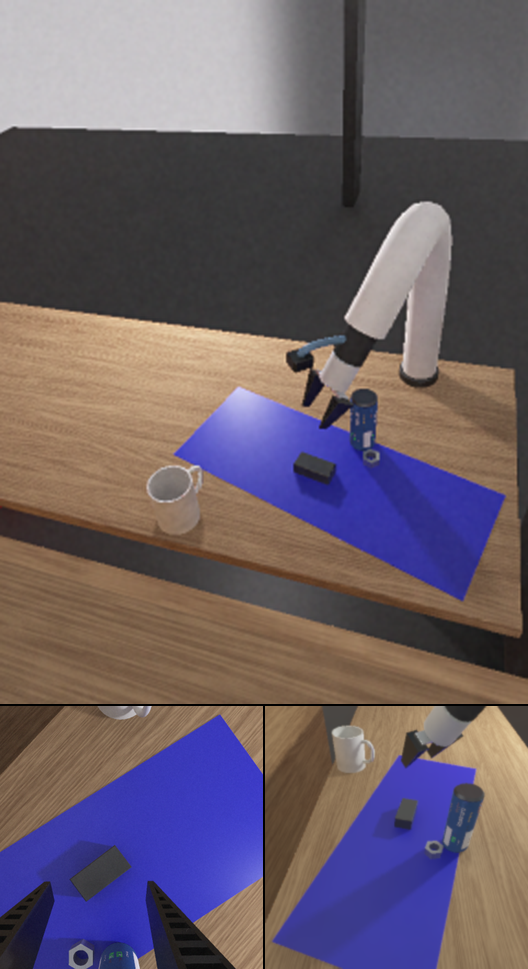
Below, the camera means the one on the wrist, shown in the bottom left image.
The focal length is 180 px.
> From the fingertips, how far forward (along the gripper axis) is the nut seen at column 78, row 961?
5 centimetres
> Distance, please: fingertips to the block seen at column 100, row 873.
12 centimetres
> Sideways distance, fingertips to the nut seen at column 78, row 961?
left 4 centimetres
